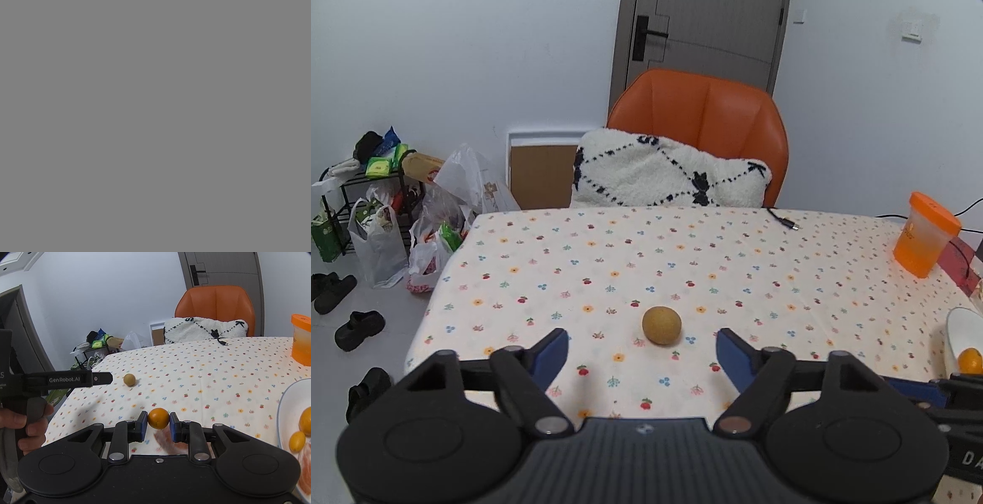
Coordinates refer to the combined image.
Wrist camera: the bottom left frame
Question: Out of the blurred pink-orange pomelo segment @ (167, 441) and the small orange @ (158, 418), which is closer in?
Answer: The small orange

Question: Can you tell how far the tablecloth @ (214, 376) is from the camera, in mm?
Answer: 269 millimeters

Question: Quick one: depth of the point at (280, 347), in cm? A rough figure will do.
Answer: 29 centimeters

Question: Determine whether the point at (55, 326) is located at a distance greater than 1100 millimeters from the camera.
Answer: Yep

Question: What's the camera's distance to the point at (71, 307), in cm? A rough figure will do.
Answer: 157 centimeters

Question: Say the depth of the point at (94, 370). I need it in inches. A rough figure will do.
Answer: 17 inches

